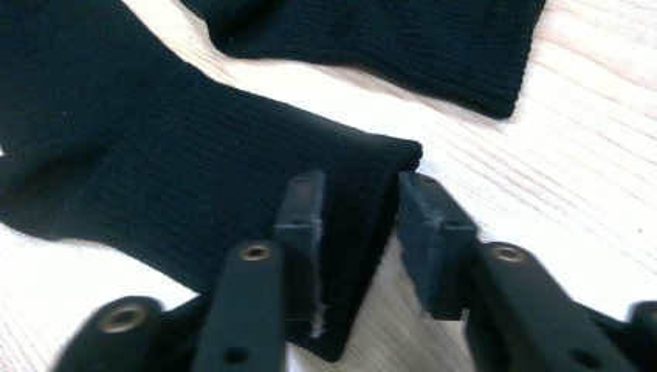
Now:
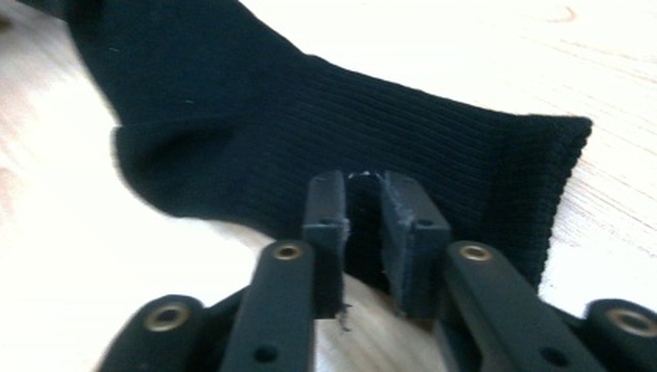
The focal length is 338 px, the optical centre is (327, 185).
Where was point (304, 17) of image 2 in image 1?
out of view
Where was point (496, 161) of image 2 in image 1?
moved
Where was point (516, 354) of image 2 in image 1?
on the gripper
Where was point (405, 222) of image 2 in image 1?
on the gripper
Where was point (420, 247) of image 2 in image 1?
on the gripper
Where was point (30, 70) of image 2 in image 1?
out of view
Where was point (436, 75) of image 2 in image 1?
out of view
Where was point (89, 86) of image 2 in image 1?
out of view
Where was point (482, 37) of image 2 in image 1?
out of view
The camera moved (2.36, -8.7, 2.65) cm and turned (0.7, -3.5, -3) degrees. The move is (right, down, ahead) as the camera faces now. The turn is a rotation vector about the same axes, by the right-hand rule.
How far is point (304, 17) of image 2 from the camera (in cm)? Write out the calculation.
In image 1: out of view, so can't triangulate
Depth ~ 17.3 cm
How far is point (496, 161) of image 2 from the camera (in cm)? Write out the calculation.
In image 1: it moved, so can't triangulate
Depth ~ 9.8 cm
